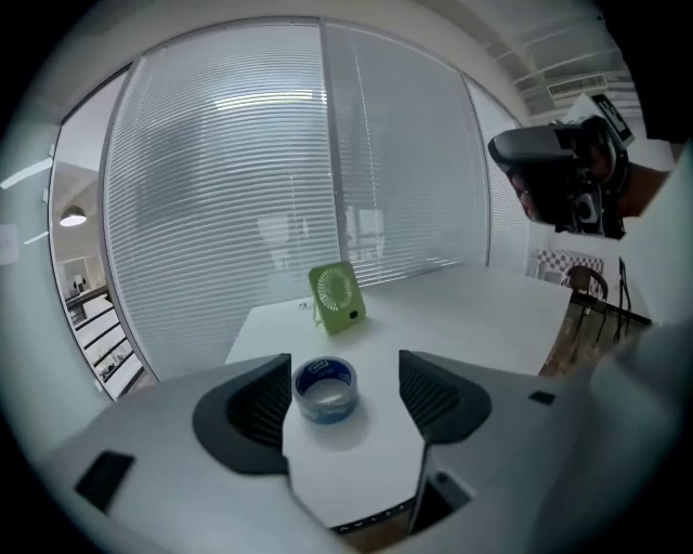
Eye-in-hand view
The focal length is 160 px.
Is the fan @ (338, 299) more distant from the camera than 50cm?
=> No.
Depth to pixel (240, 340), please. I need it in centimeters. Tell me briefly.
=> Pixel (240, 340) appears at a camera distance of 36cm.
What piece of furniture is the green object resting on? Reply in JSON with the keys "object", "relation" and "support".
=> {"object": "green fan", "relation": "on", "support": "white table"}
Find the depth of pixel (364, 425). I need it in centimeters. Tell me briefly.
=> The estimated depth of pixel (364, 425) from the camera is 16cm.
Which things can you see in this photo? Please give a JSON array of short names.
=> ["roll of tape", "green fan", "white table", "gripper jaws", "window blinds", "chair", "hanging lamp", "black handheld device", "air vent"]
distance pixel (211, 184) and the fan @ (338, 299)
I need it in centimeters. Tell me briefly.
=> Between pixel (211, 184) and the fan @ (338, 299), the distance is 48cm.
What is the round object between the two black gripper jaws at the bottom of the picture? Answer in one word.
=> Tape
